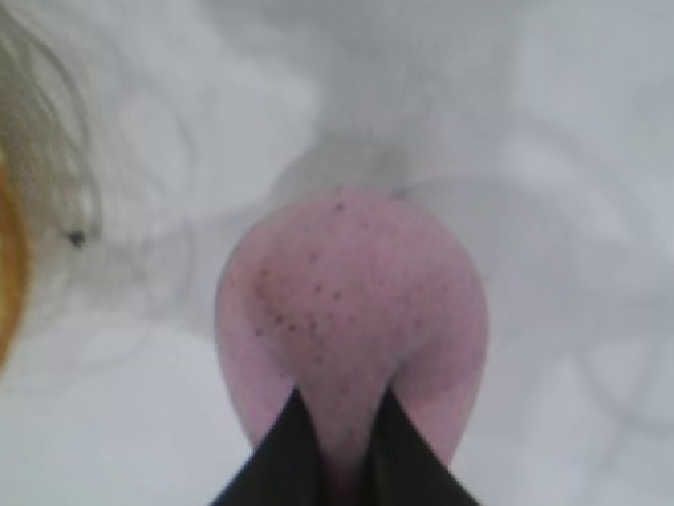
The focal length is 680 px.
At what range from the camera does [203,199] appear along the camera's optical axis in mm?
178

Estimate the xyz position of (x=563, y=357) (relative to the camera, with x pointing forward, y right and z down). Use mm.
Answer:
(190, 63, 29)

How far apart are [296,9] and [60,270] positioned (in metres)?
0.095

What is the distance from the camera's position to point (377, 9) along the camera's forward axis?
0.158 meters

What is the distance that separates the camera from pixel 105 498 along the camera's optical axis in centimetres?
22.0

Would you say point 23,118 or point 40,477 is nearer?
point 23,118

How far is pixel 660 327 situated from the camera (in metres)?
0.185

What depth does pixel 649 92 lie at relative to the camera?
0.162 metres

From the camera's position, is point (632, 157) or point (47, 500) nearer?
point (632, 157)

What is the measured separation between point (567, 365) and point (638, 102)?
0.074 m

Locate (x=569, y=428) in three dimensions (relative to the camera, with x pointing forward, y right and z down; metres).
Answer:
(0.199, 0.068, 0.051)

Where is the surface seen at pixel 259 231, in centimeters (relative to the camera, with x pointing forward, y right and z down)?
(18.0, -2.1, -0.6)

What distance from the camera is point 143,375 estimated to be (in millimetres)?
200

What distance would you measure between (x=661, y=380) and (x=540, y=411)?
3.4 cm

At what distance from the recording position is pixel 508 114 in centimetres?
16.5

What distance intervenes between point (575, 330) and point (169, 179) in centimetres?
11.6

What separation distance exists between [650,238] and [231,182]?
0.109 metres

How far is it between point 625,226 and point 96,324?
0.146m

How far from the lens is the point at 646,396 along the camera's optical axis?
7.63 inches

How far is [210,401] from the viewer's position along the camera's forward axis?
20.3cm

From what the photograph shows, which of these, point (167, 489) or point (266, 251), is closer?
point (266, 251)
